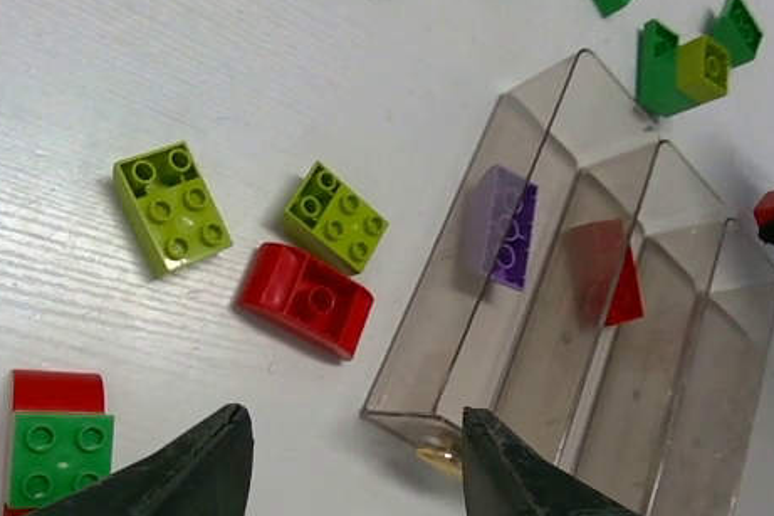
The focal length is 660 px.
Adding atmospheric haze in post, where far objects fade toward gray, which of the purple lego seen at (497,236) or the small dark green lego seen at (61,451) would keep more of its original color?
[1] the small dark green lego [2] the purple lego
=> [1]
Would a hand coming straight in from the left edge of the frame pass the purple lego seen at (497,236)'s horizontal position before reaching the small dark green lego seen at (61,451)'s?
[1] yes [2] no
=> [2]
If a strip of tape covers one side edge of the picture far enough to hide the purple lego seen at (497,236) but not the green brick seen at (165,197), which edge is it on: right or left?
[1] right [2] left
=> [1]
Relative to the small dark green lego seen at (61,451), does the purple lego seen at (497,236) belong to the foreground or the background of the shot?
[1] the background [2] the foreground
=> [1]
